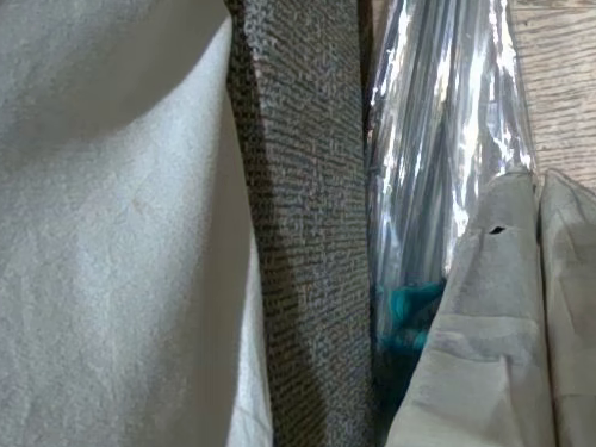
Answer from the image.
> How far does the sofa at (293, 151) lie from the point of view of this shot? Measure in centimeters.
30.5 cm
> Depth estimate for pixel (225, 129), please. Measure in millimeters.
243 mm
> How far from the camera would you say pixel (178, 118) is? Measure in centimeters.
21.3 cm
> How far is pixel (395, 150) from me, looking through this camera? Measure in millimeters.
517 mm
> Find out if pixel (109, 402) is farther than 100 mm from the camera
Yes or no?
yes
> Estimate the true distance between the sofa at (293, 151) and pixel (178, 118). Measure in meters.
0.097 m
